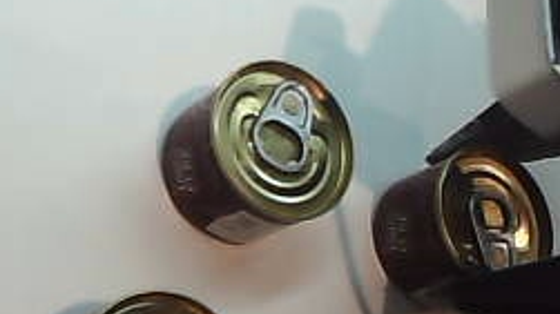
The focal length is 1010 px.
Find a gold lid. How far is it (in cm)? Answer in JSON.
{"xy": [284, 152], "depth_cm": 31.9}
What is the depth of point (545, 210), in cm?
36.9
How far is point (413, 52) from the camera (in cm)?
41.5
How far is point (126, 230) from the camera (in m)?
0.323
